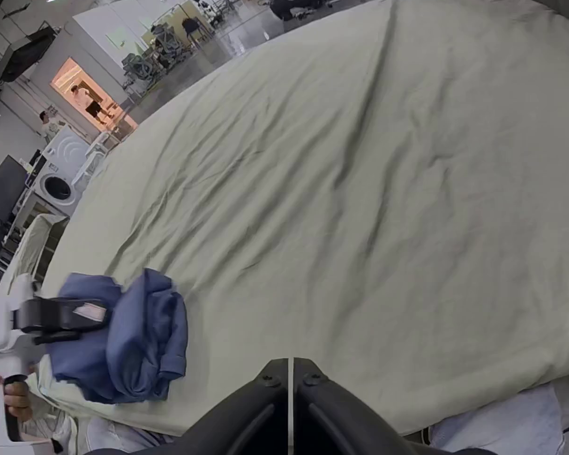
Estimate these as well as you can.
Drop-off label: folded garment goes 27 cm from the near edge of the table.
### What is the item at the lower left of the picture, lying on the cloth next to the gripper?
A bunched piece of blue fabric

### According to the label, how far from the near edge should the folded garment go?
27 cm

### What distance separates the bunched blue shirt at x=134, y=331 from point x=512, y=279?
34.8 cm

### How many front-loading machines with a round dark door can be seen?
One

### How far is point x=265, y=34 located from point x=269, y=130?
387.7 cm

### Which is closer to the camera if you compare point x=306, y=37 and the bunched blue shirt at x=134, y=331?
the bunched blue shirt at x=134, y=331

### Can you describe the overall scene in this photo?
A wide surface covered with a wrinkled, pale green-grey cloth fills most of the view, with a bunched piece of blue fabric near its left edge beside a gripper. Black gripper jaws point in from the bottom. In the tilted background is a room with a washer-like machine, chairs, and people near a lit doorway.

